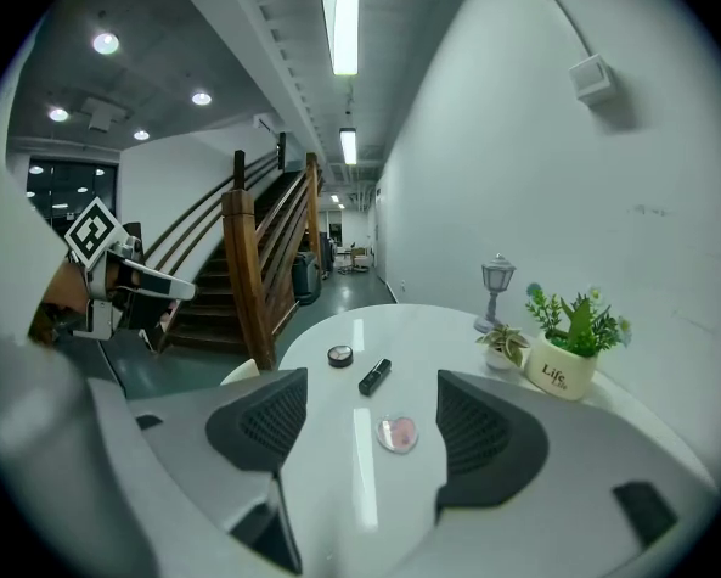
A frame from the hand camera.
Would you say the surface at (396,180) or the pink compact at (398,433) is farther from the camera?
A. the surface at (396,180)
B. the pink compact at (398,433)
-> A.
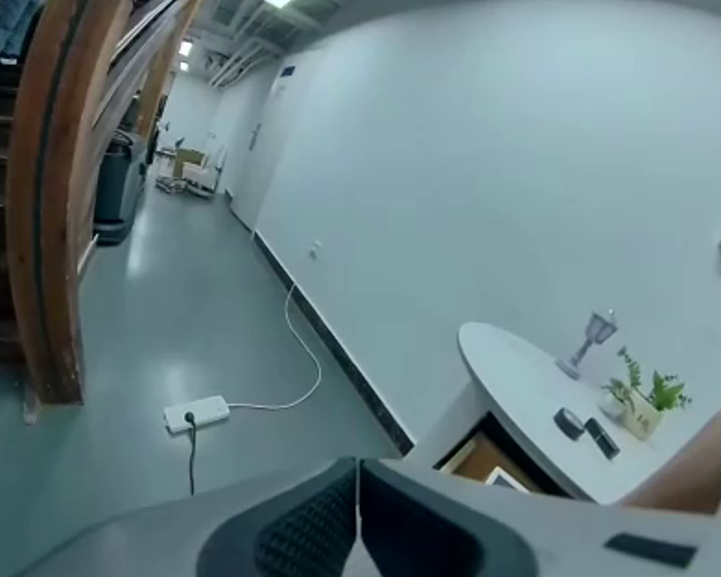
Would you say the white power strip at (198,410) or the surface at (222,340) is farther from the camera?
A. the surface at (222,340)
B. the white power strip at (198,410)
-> A.
